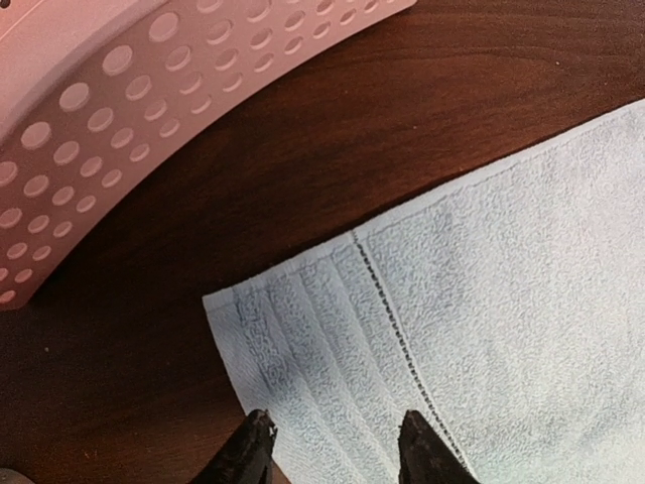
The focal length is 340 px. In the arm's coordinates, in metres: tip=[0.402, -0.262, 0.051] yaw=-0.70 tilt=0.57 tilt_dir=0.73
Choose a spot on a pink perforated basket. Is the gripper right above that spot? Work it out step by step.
Pink perforated basket: pixel (111, 83)
Going straight down, the gripper lands at: (325, 393)
Error right in the picture ≈ -0.064 m
Error up in the picture ≈ 0.094 m
Picture right, in the arm's axes = (cos(yaw), sin(yaw)) = (cos(-0.70), sin(-0.70)) = (0.765, -0.644)
Picture up, in the arm's axes = (-sin(yaw), cos(yaw)) = (0.644, 0.765)
Move = error right × picture right + error up × picture up = -0.064 × (0.765, -0.644) + 0.094 × (0.644, 0.765) = (0.012, 0.113) m
Target = tip + move = (0.402, -0.262) + (0.012, 0.113) = (0.414, -0.149) m
Length of the move = √(0.012² + 0.113²) = 0.114 m
Lined up (within 0.02 m)? 0.114 ≥ 0.02, so no
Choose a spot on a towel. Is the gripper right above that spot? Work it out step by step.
Towel: pixel (480, 308)
Going straight down, the gripper lands at: (325, 393)
Error right in the picture ≈ 0.069 m
Error up in the picture ≈ 0.035 m
Picture right, in the arm's axes = (cos(yaw), sin(yaw)) = (cos(-0.70), sin(-0.70)) = (0.765, -0.644)
Picture up, in the arm's axes = (-sin(yaw), cos(yaw)) = (0.644, 0.765)
Move = error right × picture right + error up × picture up = 0.069 × (0.765, -0.644) + 0.035 × (0.644, 0.765) = (0.075, -0.018) m
Target = tip + move = (0.402, -0.262) + (0.075, -0.018) = (0.477, -0.280) m
Length of the move = √(0.075² + (-0.018)²) = 0.077 m
Lined up (within 0.02 m)? 0.077 ≥ 0.02, so no
